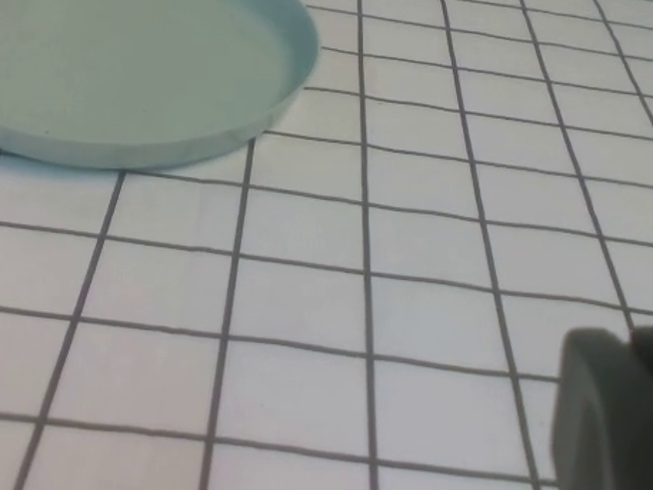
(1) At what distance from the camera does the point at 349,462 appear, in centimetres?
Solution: 26.1 cm
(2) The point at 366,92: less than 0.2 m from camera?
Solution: no
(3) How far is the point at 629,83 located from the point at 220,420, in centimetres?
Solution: 32.0 cm
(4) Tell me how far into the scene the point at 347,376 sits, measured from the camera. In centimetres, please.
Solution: 28.7 cm
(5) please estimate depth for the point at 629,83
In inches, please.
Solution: 18.7 in
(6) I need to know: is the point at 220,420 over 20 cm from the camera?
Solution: yes
